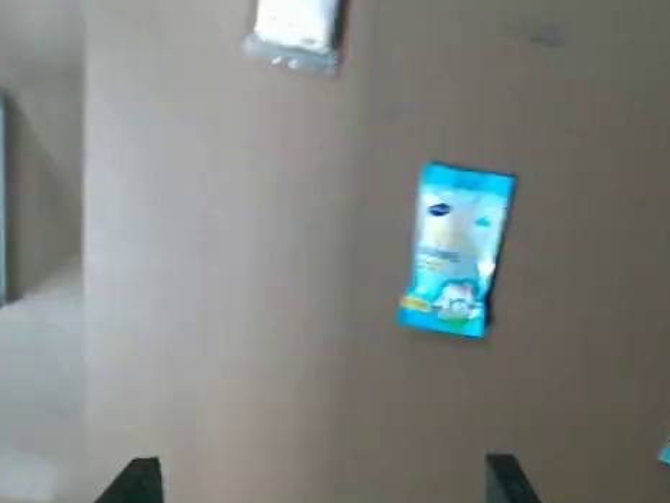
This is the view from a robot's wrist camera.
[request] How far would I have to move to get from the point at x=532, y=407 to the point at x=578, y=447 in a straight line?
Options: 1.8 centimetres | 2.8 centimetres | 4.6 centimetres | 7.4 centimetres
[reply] 7.4 centimetres
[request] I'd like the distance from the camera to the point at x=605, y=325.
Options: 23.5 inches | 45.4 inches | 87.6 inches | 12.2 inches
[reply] 23.5 inches
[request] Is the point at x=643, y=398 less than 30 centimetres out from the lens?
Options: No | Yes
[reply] No
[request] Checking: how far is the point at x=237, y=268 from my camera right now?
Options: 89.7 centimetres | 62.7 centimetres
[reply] 62.7 centimetres
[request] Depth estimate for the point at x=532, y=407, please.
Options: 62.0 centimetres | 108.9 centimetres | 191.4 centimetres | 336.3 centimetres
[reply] 62.0 centimetres
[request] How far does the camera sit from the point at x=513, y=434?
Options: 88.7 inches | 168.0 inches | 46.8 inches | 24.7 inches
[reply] 24.7 inches
